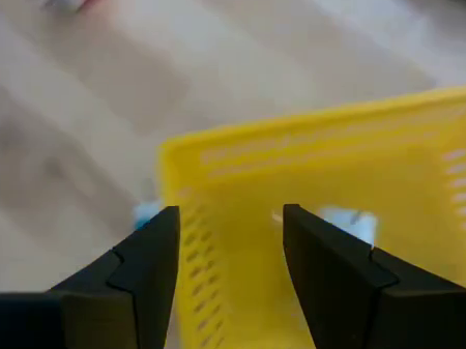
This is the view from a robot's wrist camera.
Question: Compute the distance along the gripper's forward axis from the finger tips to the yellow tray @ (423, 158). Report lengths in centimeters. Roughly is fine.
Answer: 7

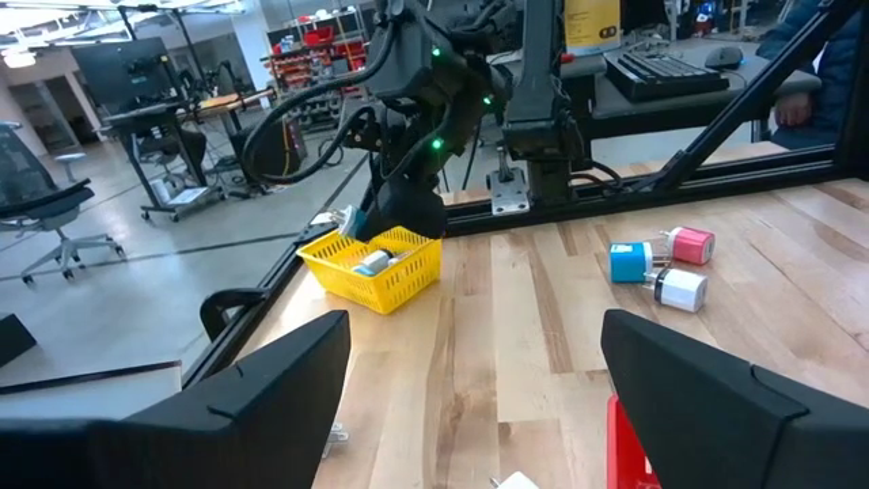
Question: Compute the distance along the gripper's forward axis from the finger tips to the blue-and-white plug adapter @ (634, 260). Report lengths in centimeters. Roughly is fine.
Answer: 29

